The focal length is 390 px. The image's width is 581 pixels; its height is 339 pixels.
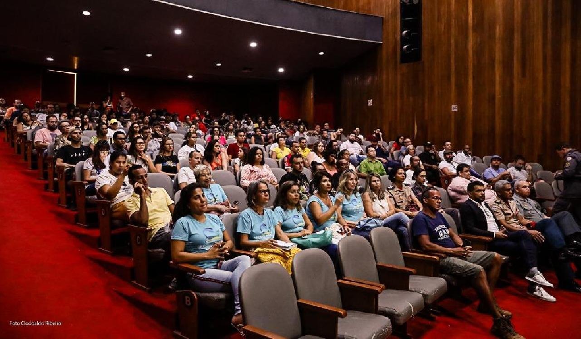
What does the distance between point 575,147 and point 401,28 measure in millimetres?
3618

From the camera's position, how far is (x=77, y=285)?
7.40 feet

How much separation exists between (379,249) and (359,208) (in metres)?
0.88

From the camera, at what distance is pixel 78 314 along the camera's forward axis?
2001 mm

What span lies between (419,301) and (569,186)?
243 cm

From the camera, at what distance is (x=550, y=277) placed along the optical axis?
10.6 ft

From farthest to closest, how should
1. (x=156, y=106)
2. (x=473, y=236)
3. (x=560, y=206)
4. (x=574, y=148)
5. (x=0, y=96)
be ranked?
1. (x=156, y=106)
2. (x=0, y=96)
3. (x=574, y=148)
4. (x=560, y=206)
5. (x=473, y=236)

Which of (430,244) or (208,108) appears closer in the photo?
(430,244)

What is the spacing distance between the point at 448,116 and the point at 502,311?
5.28 meters

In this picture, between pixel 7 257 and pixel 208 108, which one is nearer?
pixel 7 257

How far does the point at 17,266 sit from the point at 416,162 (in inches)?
158

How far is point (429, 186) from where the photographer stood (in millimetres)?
2885

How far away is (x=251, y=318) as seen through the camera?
60.0 inches

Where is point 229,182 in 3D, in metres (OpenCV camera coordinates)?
(-0.56, 0.12, 3.54)

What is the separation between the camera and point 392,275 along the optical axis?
7.24 feet

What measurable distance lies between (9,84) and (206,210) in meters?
9.84

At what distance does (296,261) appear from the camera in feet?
5.91

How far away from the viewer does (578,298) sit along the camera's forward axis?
9.15ft

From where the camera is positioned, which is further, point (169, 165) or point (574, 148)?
point (574, 148)

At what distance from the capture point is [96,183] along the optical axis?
9.26 ft

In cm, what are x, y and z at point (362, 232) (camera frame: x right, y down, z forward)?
(52, 46, 281)

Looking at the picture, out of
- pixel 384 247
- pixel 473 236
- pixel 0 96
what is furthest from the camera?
pixel 0 96

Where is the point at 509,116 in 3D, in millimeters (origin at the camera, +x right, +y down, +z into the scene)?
(3569, -868, 6295)
